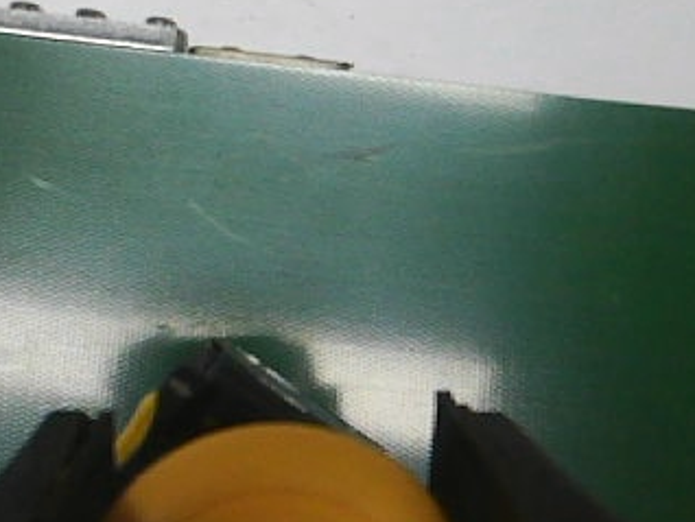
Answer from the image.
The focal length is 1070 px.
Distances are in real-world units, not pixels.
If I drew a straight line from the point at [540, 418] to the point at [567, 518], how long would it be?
118 mm.
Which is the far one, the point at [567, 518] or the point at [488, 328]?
The point at [488, 328].
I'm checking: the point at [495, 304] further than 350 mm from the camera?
No.
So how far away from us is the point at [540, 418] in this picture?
215 mm.
